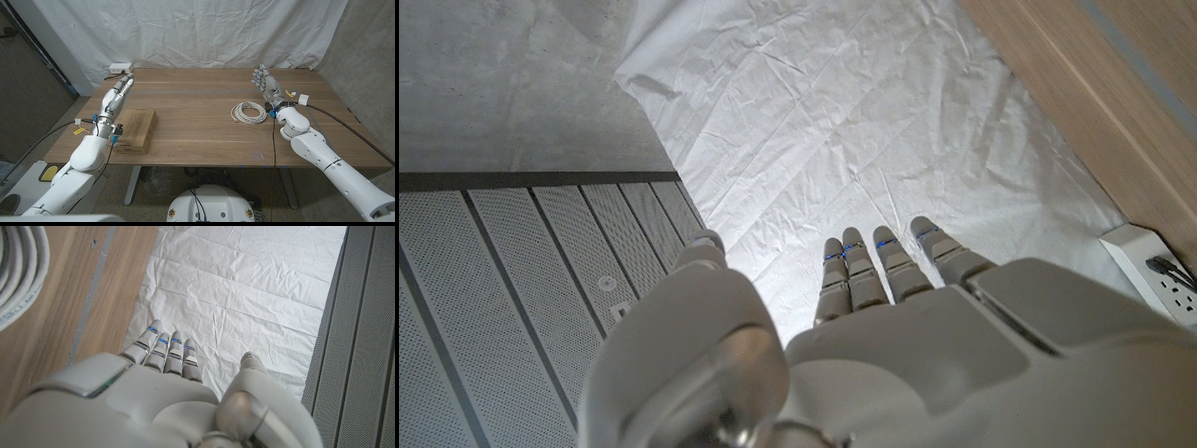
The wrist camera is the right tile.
Q: Tell me the distance from the camera to the point at [557, 169]. (in cm) Return JSON.
A: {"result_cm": 138.9}
Q: What depth would a depth sensor at the camera report for the point at [661, 242]? (in cm) Return JSON.
A: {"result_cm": 163.8}
Q: Give the depth of the point at [1013, 76] relative to the camera. (in cm) Return JSON.
A: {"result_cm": 51.1}
Q: Distance between the point at [1071, 259] and the point at [661, 242] please
(in cm) Return JSON.
A: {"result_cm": 173.6}
Q: Determine whether the point at [472, 251] or the point at [924, 81] is closer to the camera. Return JSON.
A: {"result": "point at [924, 81]"}
